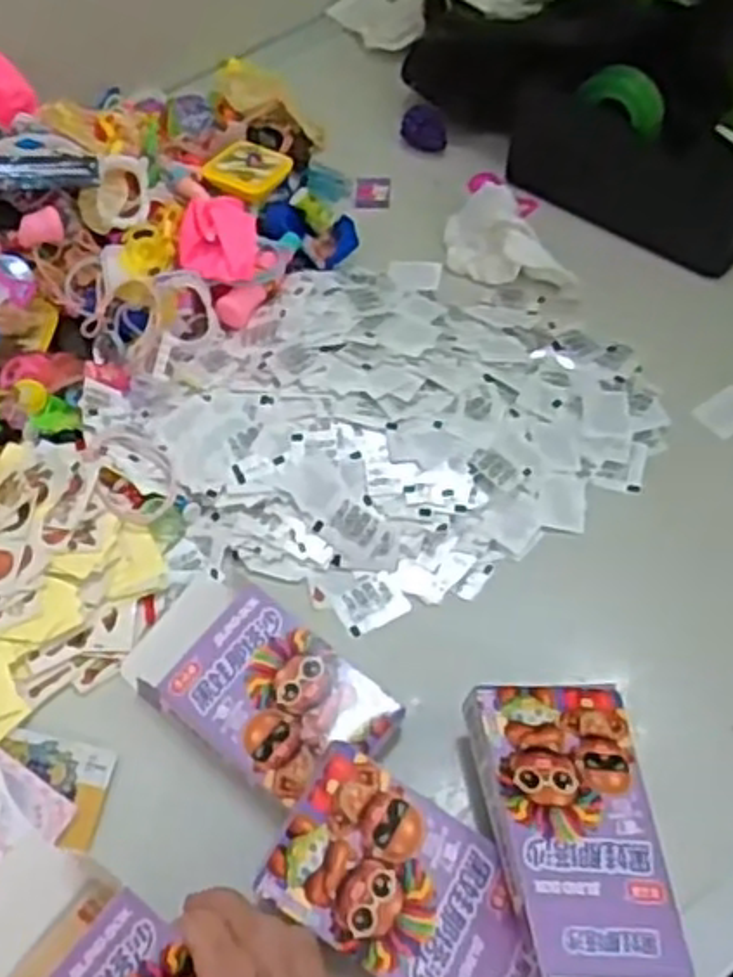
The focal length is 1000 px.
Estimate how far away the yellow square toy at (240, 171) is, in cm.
61.8
